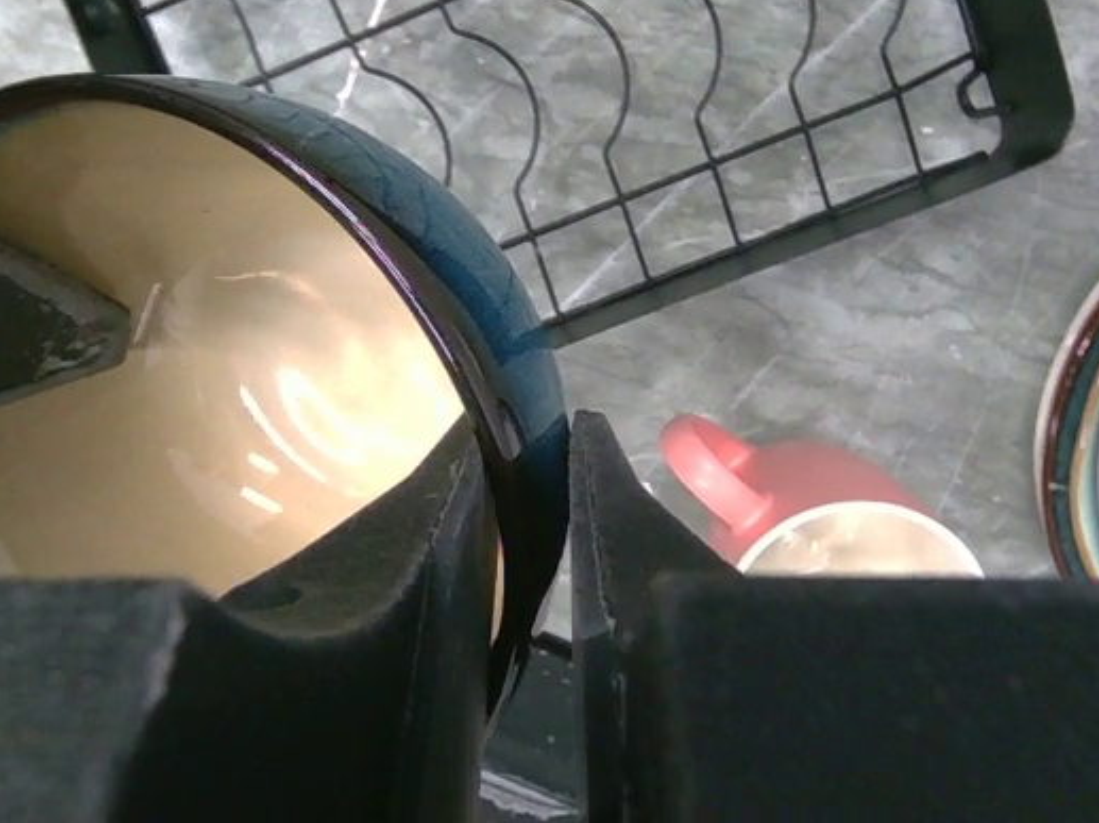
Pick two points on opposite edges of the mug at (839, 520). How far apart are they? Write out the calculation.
Physical size ≈ 8.6 cm
Edges: (684, 485), (968, 549)
Apparent size = √((968 − 684)² + (549 − 485)²) = 291 px
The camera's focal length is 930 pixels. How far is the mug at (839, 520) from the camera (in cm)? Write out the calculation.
Distance = focal length × physical size ÷ apparent size = 930 × 8.6 ÷ 291 = 27.5 cm
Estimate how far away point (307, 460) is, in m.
0.19
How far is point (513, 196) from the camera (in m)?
0.36
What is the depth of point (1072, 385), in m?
0.33
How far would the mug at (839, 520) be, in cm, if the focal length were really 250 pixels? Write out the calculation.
Distance = focal length × physical size ÷ apparent size = 250 × 8.6 ÷ 291 = 7.4 cm
